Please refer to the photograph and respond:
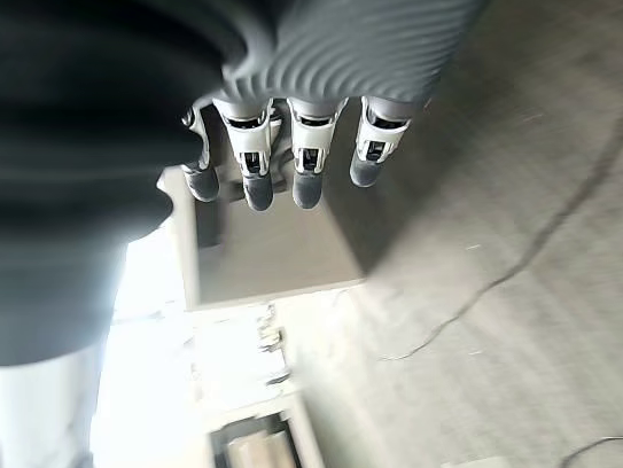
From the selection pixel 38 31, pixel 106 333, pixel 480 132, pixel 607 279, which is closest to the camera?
pixel 38 31

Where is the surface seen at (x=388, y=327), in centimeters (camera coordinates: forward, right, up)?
(130.8, 27.5, -33.9)

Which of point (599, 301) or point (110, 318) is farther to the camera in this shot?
point (599, 301)

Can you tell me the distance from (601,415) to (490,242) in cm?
37.4

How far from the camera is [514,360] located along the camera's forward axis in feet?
2.77

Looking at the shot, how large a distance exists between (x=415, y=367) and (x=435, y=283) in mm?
334

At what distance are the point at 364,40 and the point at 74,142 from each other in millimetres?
62

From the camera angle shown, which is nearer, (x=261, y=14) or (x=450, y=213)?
(x=261, y=14)

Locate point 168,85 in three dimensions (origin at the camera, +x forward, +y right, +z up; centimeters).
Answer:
(5.8, -2.3, 2.4)

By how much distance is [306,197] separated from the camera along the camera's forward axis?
18.6cm

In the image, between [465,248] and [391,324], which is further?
[391,324]

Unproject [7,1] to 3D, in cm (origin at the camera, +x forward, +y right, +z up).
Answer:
(3.9, -3.5, 2.7)

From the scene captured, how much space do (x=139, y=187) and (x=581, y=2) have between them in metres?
0.80

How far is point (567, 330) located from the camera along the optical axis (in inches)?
28.60

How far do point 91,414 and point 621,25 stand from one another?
31.22 inches

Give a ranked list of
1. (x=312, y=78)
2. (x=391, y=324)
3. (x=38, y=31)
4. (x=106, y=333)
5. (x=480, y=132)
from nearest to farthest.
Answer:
1. (x=38, y=31)
2. (x=106, y=333)
3. (x=312, y=78)
4. (x=480, y=132)
5. (x=391, y=324)

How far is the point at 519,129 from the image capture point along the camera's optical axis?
2.466 feet

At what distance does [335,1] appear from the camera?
0.233ft

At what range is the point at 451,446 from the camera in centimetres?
110.1

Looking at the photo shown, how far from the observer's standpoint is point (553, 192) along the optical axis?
0.71m

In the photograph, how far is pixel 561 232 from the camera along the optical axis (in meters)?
0.71

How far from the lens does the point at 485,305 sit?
89.4 cm
